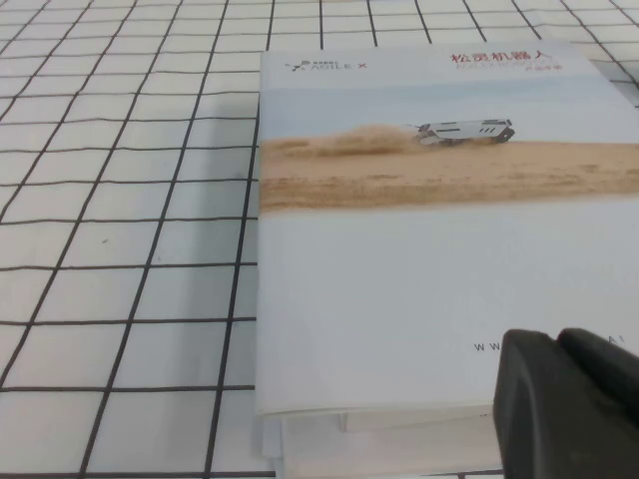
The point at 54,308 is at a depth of 31 cm.
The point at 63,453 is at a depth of 25 cm.
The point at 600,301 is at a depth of 24 cm.
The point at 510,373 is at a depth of 10 cm.
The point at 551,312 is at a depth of 23 cm.
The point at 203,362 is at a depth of 28 cm.
